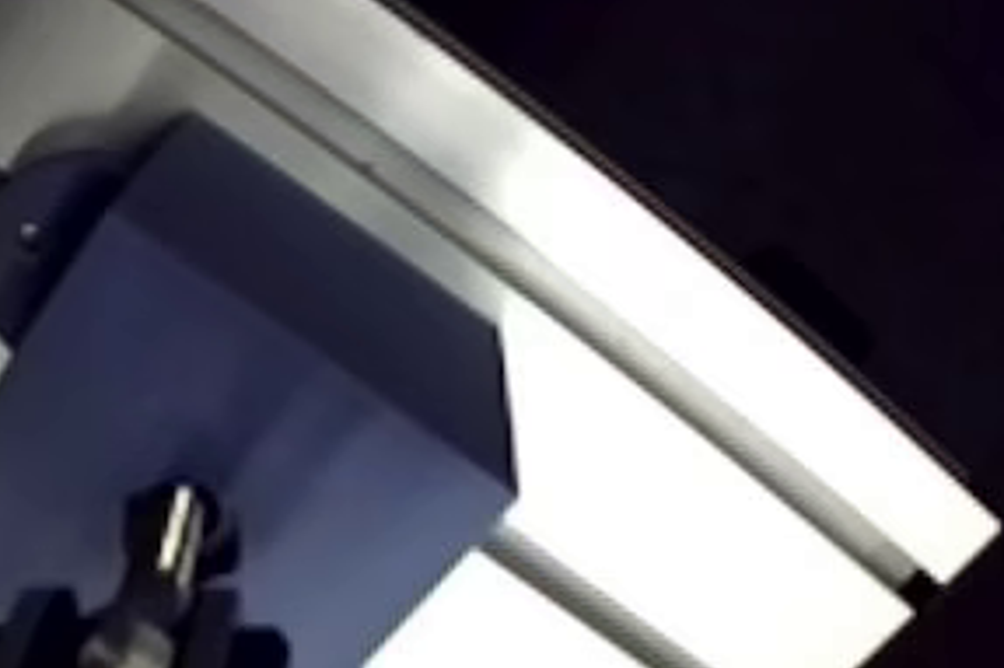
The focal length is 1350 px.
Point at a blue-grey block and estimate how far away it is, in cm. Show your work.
Location: (243, 361)
Opposite edges: (29, 329), (425, 593)
Size in the image = sqrt((425 - 29)^2 + (593 - 329)^2) = 476 px
Actual size: about 7.2 cm
Depth = focal length * actual size / size in the image = 1350 * 7.2 / 476 = 20.4 cm
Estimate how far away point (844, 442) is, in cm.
27.0
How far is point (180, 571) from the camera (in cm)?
19.2
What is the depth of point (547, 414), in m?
0.271
